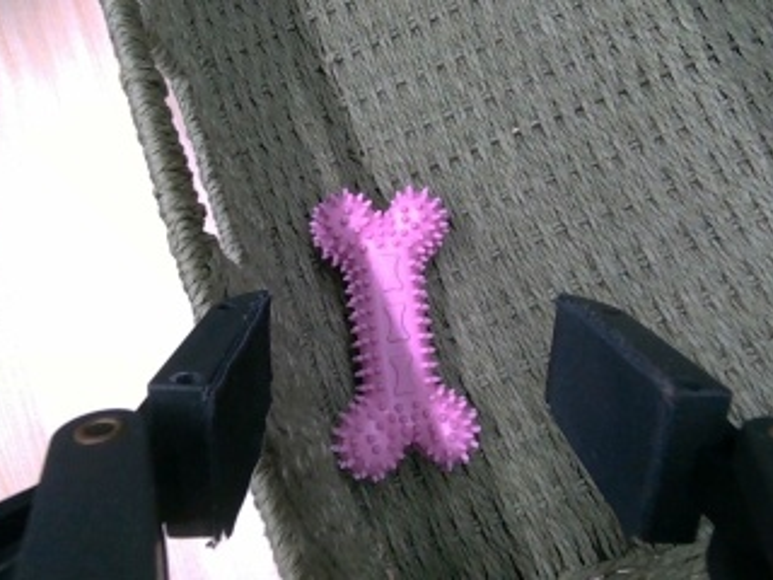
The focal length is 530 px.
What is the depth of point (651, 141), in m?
0.238
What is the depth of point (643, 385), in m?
0.073
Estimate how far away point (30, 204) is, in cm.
28.1
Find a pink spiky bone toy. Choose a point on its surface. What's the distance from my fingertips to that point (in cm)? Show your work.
Where the fingertips would meet: pixel (400, 320), depth ≈ 11.2 cm
Pink spiky bone toy: pixel (399, 332), depth ≈ 20.7 cm
Forward = object depth − fingertip depth = 20.7 − 11.2 = 9.5 cm
Right of the fingertips ≈ 0.7 cm
Down from the fingertips ≈ 1.0 cm
Total distance = √(forward² + right² + down²) = √(9.5² + 0.7² + 1.0²) = 9.6 cm
